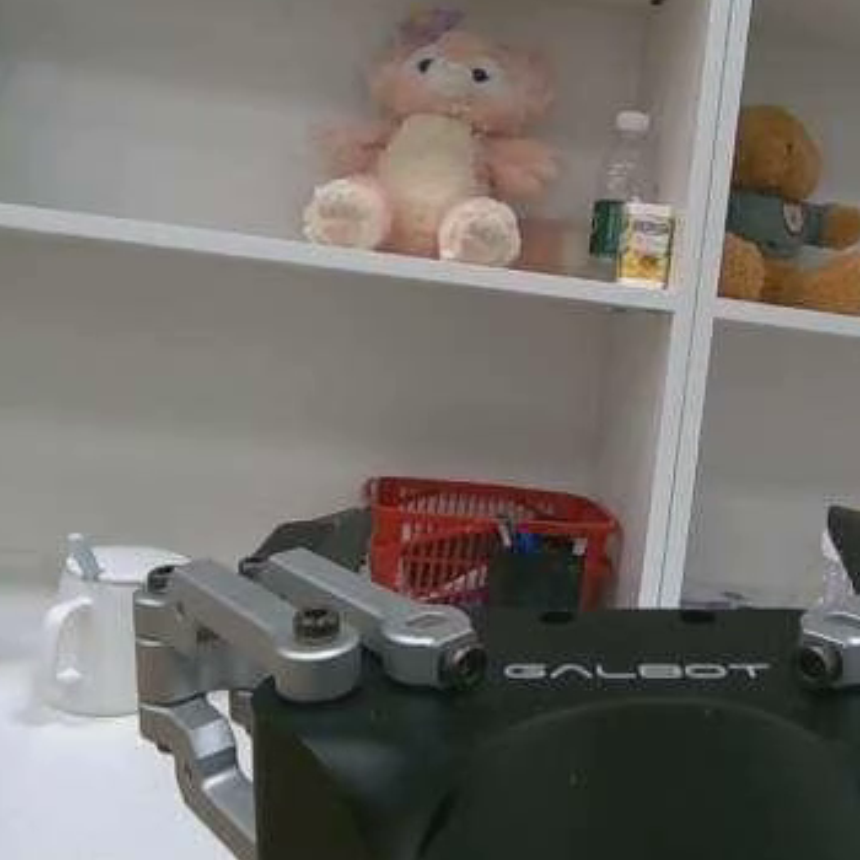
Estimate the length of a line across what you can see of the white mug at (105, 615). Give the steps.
Real size ≈ 11.4 cm
Opposite edges: (77, 713), (126, 546)
Size in the image = √((126 - 77)² + (713 - 546)²) = 174 px
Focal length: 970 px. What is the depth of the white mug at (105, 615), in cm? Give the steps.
Depth = focal length × real size / size in the image = 970 × 11.4 / 174 = 63.6 cm
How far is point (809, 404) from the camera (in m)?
1.151
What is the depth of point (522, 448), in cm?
108.9
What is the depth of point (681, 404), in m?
0.876
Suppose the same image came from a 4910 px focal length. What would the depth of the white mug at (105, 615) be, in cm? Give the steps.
Depth = focal length × real size / size in the image = 4910 × 11.4 / 174 = 321.7 cm
